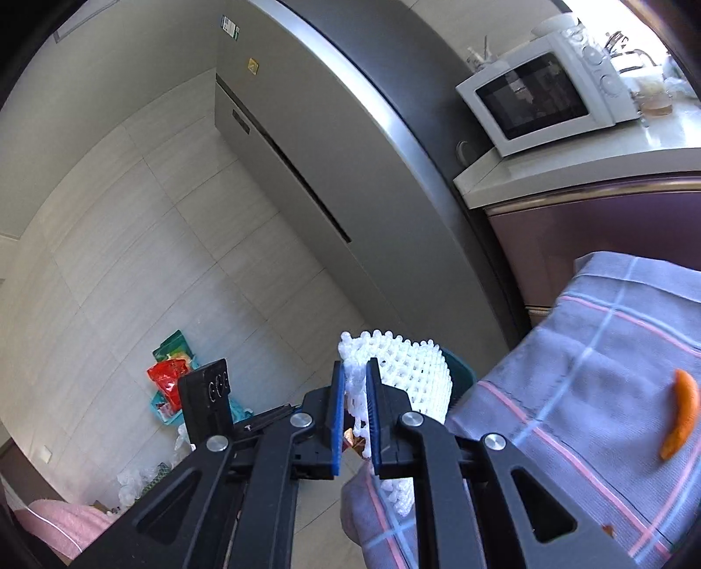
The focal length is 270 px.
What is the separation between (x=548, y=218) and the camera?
44.4 centimetres

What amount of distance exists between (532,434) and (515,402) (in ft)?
0.135

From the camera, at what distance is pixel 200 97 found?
108.3 centimetres

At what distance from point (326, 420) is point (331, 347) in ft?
4.882

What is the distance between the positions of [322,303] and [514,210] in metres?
1.156

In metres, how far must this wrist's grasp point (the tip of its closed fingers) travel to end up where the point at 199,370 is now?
0.149

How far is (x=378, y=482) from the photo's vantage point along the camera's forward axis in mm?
240

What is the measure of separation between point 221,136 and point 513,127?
56.97 inches

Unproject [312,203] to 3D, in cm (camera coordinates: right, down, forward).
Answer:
(-16.1, -39.8, 101.5)

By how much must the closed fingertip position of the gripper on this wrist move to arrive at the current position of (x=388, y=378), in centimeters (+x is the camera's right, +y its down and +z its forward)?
(1.7, 0.2, 0.6)

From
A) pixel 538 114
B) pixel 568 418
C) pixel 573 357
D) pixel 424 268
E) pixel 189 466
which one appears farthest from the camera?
pixel 424 268

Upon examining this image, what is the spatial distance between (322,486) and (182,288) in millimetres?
1278

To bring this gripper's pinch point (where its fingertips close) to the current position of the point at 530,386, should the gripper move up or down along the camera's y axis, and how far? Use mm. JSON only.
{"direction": "down", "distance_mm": 44}

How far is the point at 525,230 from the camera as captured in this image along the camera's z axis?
0.518m

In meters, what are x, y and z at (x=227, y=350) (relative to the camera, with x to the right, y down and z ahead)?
(-0.665, 0.251, 1.305)

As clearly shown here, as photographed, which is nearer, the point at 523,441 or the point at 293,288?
the point at 523,441

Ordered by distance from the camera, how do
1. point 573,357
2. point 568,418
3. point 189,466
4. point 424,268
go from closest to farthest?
1. point 189,466
2. point 568,418
3. point 573,357
4. point 424,268

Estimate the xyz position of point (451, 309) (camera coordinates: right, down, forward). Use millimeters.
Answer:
(319, 19, 832)

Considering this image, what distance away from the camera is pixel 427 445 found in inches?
2.56

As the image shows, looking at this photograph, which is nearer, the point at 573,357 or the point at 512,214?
the point at 573,357

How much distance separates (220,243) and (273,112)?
0.771 metres

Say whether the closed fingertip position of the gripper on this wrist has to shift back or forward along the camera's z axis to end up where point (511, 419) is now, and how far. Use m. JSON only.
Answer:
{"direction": "forward", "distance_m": 0.071}

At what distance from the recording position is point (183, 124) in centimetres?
107.7

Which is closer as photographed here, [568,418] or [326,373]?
[568,418]

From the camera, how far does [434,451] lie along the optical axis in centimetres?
6.2

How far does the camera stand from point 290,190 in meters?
1.071

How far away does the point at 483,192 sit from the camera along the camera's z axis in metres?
0.540
